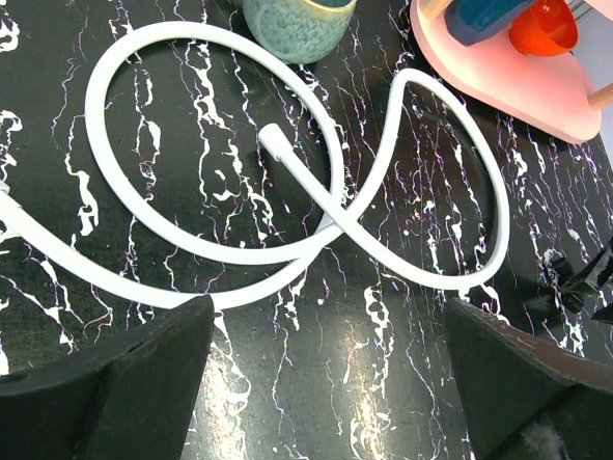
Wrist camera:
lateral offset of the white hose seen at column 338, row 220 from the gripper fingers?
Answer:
Right by 6 millimetres.
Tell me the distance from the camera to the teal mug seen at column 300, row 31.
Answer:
Approximately 378 millimetres.
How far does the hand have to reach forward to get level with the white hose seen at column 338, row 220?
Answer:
Approximately 172 millimetres.
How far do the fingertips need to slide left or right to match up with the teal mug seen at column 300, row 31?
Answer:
Left by 30 millimetres.
